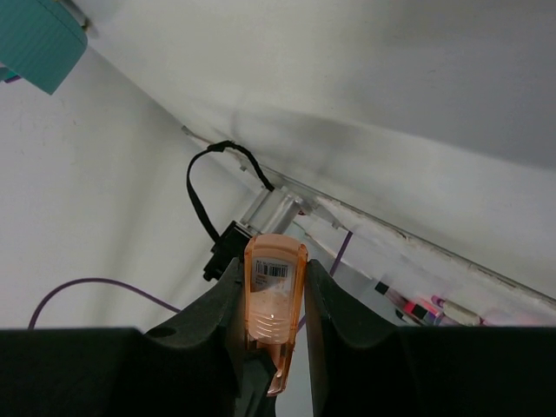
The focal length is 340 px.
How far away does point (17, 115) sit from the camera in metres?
0.582

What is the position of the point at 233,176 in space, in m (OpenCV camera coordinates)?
(-0.130, -0.092, 0.877)

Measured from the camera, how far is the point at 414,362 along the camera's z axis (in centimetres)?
4.1

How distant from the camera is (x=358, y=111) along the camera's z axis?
18.2cm

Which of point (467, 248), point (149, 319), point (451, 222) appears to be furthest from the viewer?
point (149, 319)

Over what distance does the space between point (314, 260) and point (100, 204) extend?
709mm

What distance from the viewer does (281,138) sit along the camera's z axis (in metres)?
0.321

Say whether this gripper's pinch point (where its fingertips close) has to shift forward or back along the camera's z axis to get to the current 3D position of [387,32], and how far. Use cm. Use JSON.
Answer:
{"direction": "back", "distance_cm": 3.1}

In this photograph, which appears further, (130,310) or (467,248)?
(130,310)

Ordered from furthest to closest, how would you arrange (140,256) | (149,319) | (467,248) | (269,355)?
(149,319), (140,256), (467,248), (269,355)

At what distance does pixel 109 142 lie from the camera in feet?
2.243

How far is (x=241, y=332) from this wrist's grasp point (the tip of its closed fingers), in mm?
42

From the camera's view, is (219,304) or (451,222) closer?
(219,304)

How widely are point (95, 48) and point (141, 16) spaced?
0.325 metres

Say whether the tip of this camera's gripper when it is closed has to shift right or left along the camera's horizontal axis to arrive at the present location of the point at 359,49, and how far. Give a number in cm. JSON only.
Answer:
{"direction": "right", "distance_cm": 3.3}

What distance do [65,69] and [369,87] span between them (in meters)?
0.388

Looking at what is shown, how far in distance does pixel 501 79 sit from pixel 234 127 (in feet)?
1.080

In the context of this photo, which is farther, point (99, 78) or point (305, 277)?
point (99, 78)

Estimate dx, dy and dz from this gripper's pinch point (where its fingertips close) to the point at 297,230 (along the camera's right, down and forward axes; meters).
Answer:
(0.038, 0.025, 0.756)

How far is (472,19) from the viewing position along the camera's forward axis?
94mm

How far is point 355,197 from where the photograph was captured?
0.342 metres

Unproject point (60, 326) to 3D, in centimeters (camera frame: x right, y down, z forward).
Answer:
(-51.2, 25.9, 77.3)

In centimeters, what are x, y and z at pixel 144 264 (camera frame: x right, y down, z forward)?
(-34.2, 12.7, 83.4)

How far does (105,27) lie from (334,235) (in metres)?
0.479

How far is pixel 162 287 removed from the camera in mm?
891

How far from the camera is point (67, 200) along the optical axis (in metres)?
0.678

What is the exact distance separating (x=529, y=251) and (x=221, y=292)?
19.3 cm
